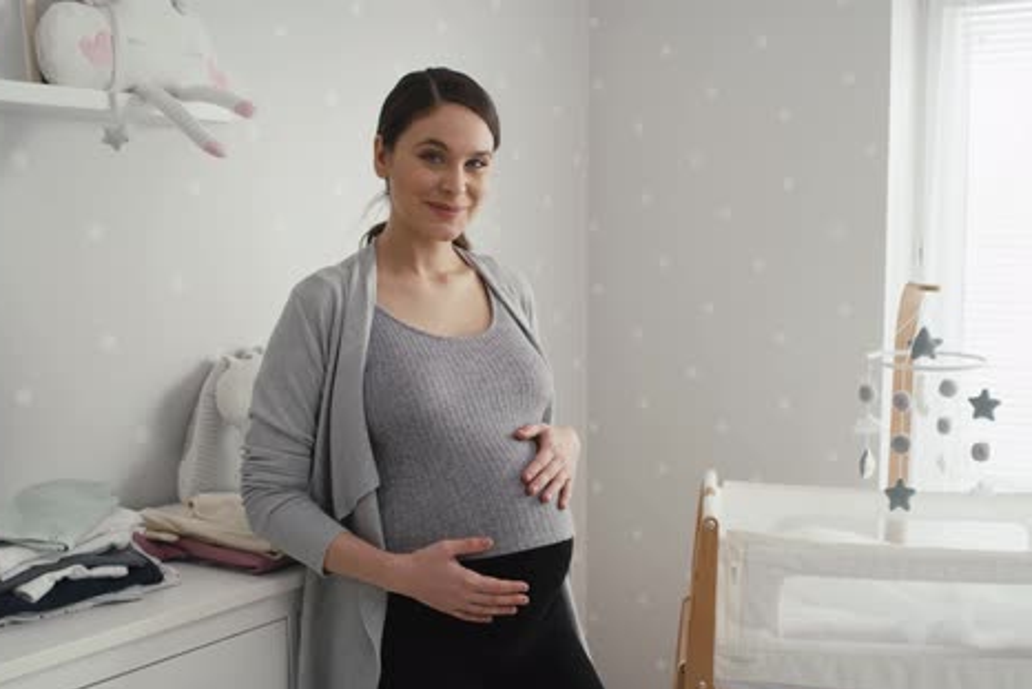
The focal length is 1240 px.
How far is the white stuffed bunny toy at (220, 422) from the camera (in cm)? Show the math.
Edge pixels: (235, 348), (208, 492)
Real size ≈ 22.5 cm
Size in pixels = √((235 - 208)² + (492 - 348)²) = 147 px
Distance = focal length · real size / size in pixels = 1240 · 22.5 / 147 = 189.8 cm
